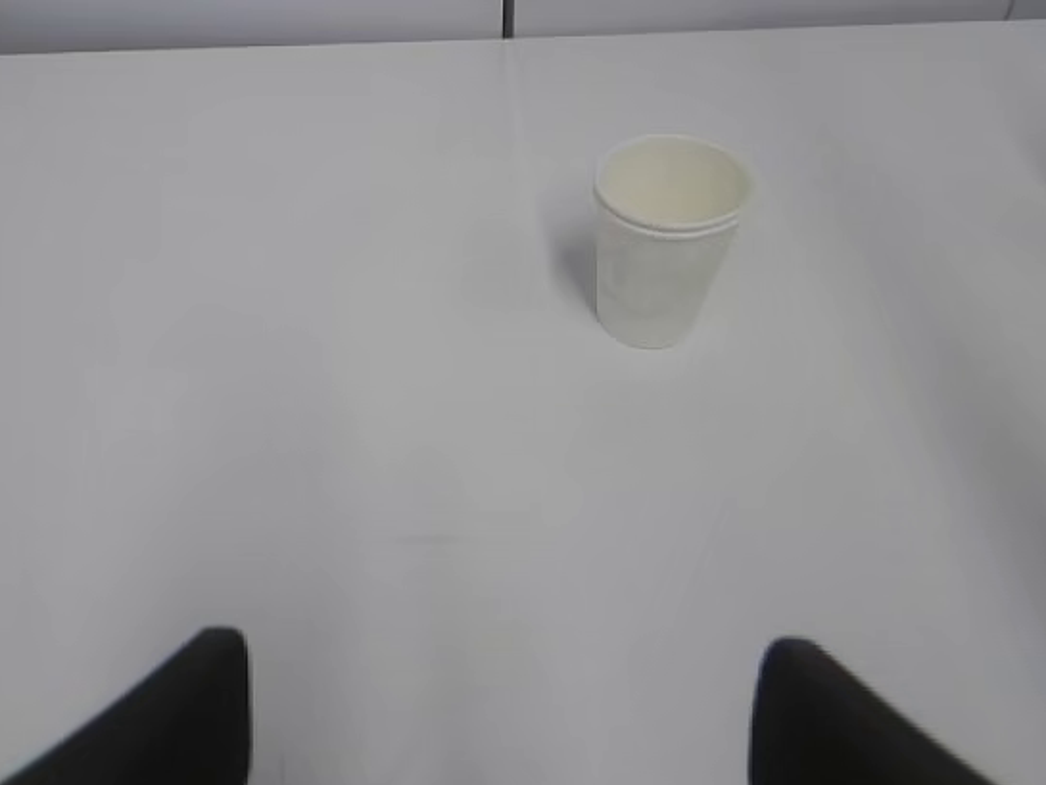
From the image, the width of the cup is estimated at 6.0 centimetres.
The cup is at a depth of 46.5 centimetres.
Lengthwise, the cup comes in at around 10.1 centimetres.
